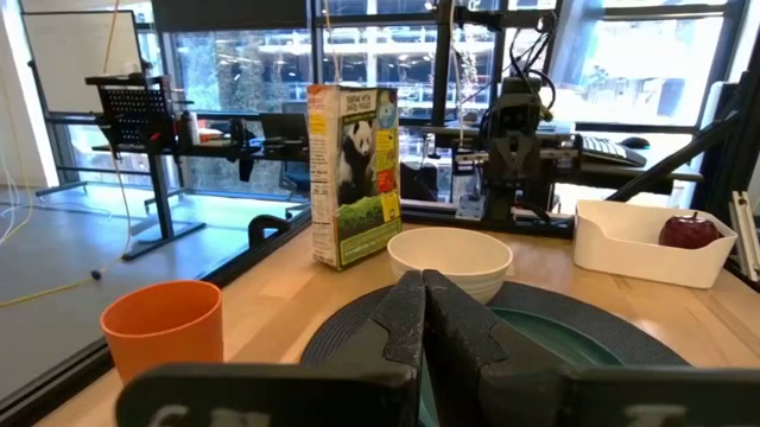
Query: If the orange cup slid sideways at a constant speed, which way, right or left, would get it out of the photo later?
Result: right
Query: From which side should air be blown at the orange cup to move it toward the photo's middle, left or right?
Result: left
